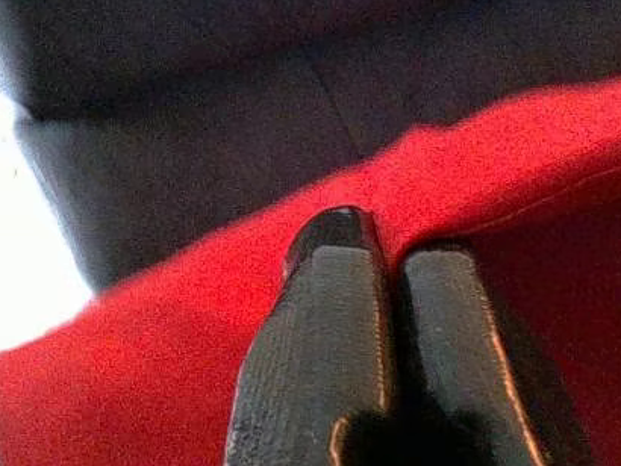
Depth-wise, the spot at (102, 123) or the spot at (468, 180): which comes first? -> The spot at (468, 180)
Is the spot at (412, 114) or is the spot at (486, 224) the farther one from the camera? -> The spot at (412, 114)
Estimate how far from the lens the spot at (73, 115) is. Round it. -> 49 cm
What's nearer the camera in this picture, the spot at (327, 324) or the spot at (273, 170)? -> The spot at (327, 324)
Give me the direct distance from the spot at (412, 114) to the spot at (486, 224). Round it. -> 43 cm
